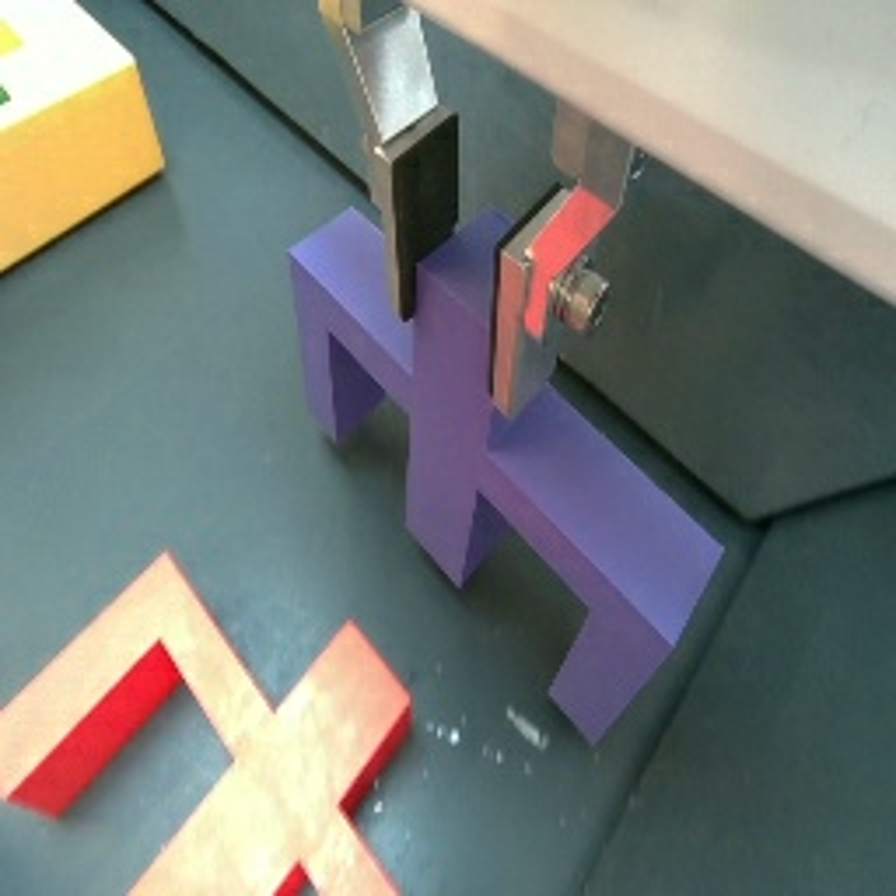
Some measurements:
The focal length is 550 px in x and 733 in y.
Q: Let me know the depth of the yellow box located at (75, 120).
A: It's about 11.2 inches away.
